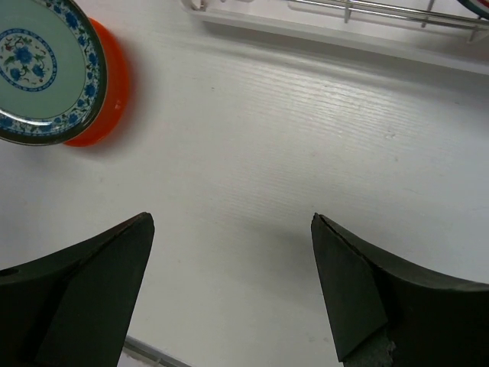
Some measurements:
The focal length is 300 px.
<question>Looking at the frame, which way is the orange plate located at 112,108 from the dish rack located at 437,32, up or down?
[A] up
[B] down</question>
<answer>B</answer>
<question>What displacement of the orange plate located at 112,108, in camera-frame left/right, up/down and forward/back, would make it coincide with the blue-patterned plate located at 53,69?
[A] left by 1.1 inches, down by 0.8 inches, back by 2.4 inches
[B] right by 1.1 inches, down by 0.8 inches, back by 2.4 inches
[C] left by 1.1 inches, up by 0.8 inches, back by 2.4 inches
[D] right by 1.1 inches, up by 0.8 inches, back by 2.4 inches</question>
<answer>C</answer>
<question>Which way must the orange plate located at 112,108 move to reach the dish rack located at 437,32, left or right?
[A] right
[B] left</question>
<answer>A</answer>
